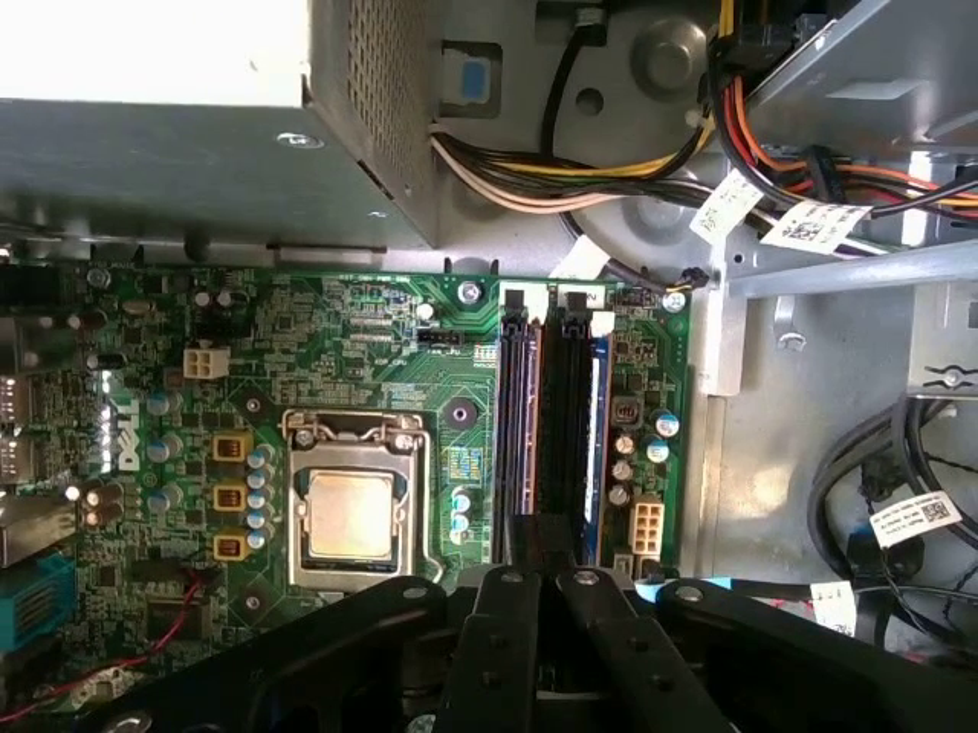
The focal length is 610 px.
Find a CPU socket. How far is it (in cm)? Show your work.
Pixel: (358, 464)
Edges: (287, 503), (428, 497)
Size in the image = sqrt((428 - 287)**2 + (503 - 497)**2) = 141 px
True size ~ 5.1 cm
Distance = focal length * true size / size in the image = 610 * 5.1 / 141 = 22.1 cm
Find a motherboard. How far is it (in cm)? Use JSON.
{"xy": [252, 446], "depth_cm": 21.9}
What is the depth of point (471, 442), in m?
0.22
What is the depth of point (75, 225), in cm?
19.0
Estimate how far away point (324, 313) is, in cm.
21.5
